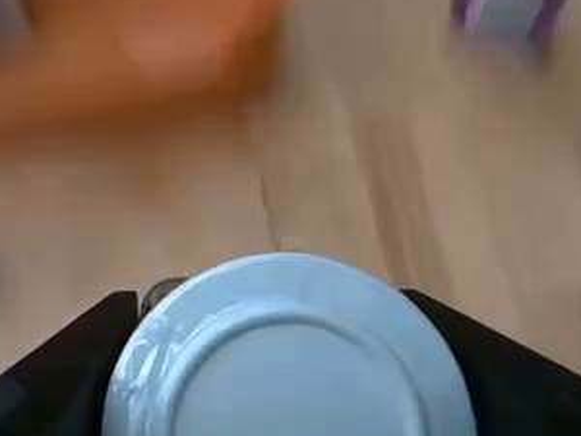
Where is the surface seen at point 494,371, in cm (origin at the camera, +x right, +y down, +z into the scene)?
(2.4, 1.8, 7.8)

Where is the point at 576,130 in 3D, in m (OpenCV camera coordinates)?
(0.127, -0.039, 0.302)

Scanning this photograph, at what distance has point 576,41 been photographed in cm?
32.1

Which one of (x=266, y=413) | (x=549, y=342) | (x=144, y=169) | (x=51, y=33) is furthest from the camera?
(x=51, y=33)

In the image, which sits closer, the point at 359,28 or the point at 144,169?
the point at 144,169

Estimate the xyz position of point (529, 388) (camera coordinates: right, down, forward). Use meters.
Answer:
(0.026, 0.019, 0.073)

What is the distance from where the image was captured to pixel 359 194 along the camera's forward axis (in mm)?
288

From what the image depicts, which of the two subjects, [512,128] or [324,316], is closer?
[324,316]

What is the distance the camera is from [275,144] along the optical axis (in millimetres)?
298

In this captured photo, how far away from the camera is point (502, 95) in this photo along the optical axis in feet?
1.014

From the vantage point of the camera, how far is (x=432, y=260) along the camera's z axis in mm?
277

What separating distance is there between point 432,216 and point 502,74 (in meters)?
0.083

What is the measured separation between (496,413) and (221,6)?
0.951 ft

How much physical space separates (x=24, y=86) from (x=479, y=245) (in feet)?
0.761

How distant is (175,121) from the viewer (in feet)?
0.991

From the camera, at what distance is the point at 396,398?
3.00 inches

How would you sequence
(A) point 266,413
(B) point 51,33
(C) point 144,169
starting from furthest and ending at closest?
(B) point 51,33, (C) point 144,169, (A) point 266,413

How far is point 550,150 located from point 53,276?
0.230m

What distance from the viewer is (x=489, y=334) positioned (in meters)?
0.090

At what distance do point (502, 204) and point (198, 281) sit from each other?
23.3 cm

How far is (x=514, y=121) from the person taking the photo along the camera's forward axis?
0.303 metres

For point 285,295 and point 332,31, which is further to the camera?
point 332,31

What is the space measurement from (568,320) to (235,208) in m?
0.144
